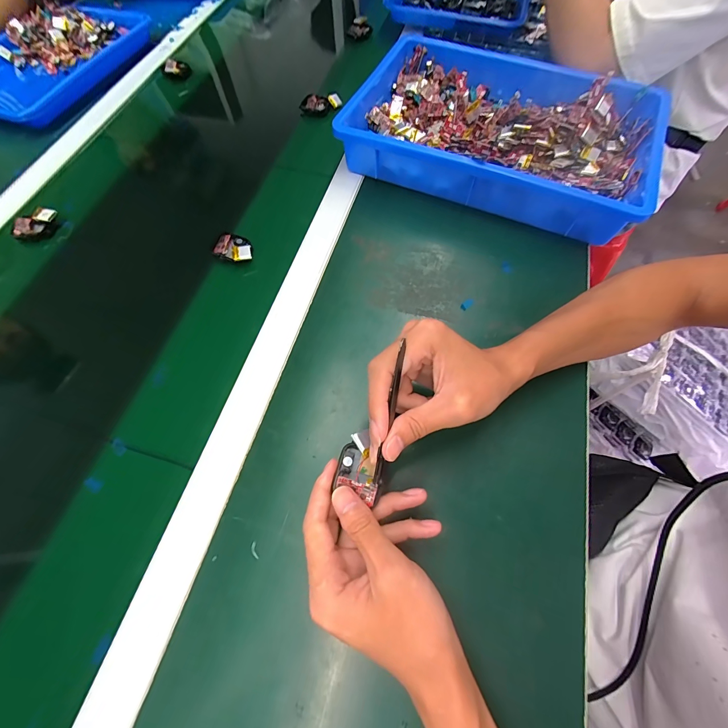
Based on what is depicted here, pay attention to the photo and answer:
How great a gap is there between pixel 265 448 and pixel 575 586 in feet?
0.932

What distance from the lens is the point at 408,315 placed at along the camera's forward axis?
0.364 metres

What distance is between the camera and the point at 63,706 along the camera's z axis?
0.894ft

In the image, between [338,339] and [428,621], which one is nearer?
[428,621]

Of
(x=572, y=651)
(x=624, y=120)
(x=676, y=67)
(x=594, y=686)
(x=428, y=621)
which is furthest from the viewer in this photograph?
(x=676, y=67)

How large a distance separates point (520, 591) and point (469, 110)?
0.530m

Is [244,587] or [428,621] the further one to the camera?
[244,587]

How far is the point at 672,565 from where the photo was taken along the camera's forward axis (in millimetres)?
315

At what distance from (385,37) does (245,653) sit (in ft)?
3.151

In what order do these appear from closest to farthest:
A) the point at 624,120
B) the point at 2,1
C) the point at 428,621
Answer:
1. the point at 428,621
2. the point at 624,120
3. the point at 2,1

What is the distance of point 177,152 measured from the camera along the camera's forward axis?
41.74 inches

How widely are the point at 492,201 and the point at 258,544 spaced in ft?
1.460

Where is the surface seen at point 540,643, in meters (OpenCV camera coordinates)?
(0.131, 0.207, 0.245)

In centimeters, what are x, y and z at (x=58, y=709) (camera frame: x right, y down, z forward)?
(-24.9, 28.3, 27.0)

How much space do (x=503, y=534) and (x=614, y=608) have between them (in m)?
0.194

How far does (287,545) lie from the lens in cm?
27.5

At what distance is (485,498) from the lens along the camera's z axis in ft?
0.939

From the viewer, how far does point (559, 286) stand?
0.378 metres

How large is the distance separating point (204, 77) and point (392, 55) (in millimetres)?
1980

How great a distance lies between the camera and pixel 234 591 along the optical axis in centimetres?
26.2

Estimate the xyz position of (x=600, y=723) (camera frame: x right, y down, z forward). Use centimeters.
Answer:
(23.0, 35.0, 32.1)

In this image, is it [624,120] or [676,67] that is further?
[676,67]

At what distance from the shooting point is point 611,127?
1.438 feet
